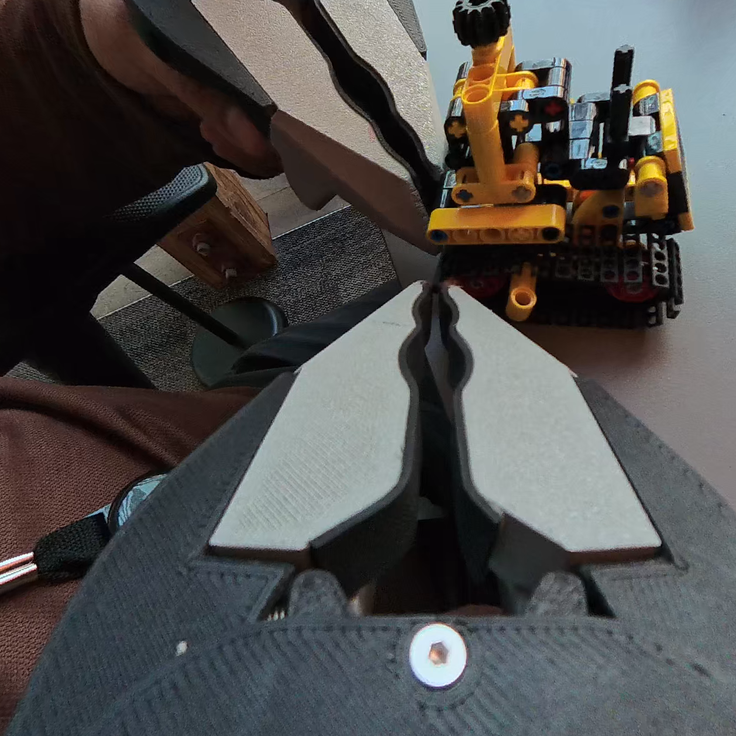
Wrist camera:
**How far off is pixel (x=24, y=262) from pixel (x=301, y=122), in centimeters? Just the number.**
28.0

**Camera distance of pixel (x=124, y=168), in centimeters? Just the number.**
25.8

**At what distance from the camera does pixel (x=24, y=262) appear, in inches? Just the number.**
13.3

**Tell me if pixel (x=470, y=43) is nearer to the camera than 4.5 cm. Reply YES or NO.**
NO

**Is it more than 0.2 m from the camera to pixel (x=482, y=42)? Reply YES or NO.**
NO

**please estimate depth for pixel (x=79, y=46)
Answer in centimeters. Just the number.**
21.3

